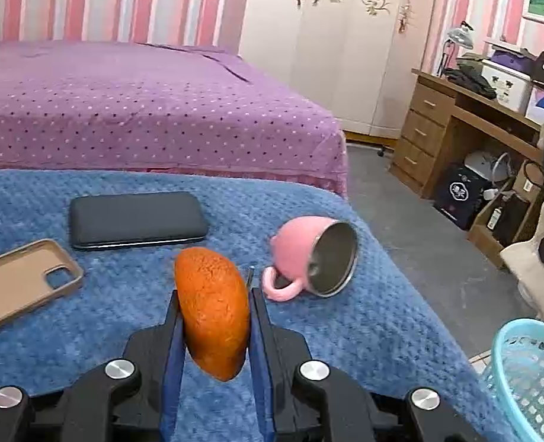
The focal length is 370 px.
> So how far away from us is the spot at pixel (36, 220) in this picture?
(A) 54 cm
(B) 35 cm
B
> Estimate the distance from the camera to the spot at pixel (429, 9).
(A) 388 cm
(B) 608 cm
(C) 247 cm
C
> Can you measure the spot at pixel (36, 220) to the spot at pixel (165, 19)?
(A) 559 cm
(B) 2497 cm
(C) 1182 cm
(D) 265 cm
D
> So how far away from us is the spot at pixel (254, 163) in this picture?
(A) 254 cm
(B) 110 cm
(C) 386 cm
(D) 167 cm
B
